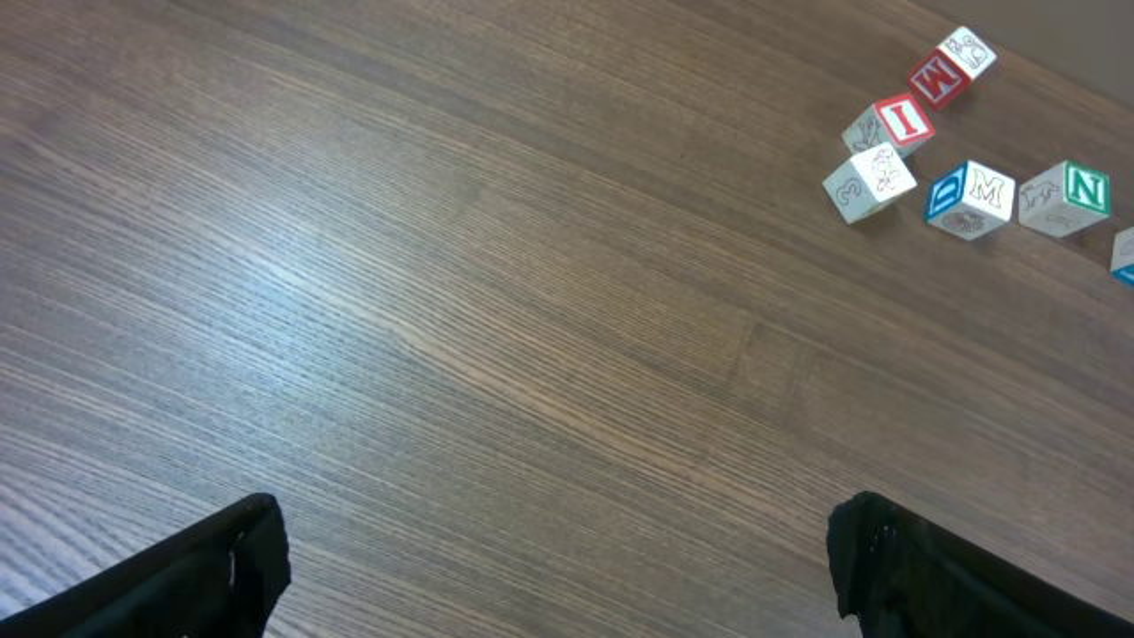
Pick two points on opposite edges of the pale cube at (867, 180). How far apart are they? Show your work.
Real span ≈ 3.1 cm
Edge pixels: (853, 158), (883, 205)
Apparent span = √((883 - 853)² + (205 - 158)²) = 56 px
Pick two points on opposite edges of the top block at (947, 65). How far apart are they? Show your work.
Real span ≈ 2.8 cm
Edge pixels: (934, 52), (966, 85)
Apparent span = √((966 - 934)² + (85 - 52)²) = 46 px
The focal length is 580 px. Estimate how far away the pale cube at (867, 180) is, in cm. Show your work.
Distance from the camera = focal length · real span / apparent span = 580 · 3.1 / 56 = 32.1 cm
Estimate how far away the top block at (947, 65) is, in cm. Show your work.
Distance from the camera = focal length · real span / apparent span = 580 · 2.8 / 46 = 35.3 cm
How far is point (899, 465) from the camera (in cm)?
29.8
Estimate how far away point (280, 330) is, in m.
0.266
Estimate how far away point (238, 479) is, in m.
0.245
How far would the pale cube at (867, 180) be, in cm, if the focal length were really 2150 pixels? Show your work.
Distance from the camera = focal length · real span / apparent span = 2150 · 3.1 / 56 = 119.0 cm
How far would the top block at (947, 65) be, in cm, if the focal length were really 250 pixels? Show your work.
Distance from the camera = focal length · real span / apparent span = 250 · 2.8 / 46 = 15.2 cm
